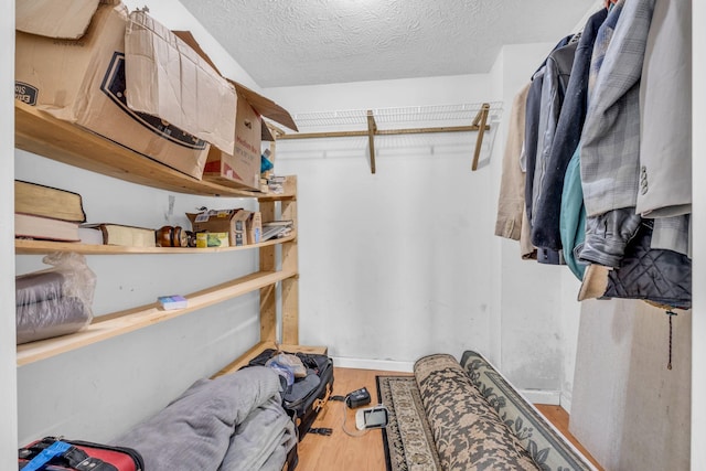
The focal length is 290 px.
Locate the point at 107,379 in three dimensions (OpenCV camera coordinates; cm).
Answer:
(-94, 55, 110)

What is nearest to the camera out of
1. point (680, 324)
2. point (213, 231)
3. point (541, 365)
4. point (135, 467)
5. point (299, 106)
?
point (135, 467)

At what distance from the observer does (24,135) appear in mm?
741

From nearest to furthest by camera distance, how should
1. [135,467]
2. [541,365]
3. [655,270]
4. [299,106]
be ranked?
[655,270], [135,467], [541,365], [299,106]

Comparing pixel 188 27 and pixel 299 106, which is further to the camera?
pixel 299 106

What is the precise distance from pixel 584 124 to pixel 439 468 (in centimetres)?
144

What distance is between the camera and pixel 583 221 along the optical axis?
0.71 meters

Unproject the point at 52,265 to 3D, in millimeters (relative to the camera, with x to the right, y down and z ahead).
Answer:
(-847, 84, 806)

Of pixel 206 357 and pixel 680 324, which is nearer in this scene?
pixel 680 324

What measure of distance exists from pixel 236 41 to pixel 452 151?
1.61 meters

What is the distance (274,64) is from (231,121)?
1.20 metres

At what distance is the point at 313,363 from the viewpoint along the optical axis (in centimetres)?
182

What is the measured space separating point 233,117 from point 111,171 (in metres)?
0.48

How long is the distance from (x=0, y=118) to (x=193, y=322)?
4.42 feet

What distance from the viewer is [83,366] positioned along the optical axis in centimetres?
101

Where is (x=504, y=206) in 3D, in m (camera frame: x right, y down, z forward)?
(0.63, -0.12, 1.19)

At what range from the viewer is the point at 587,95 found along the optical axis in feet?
2.37

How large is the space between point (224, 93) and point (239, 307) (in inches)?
56.1

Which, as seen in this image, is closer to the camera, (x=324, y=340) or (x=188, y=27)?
(x=188, y=27)

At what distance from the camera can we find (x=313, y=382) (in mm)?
1644

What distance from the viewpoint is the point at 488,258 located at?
2.12m

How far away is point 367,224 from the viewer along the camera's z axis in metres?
2.24

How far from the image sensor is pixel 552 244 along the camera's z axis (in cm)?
81
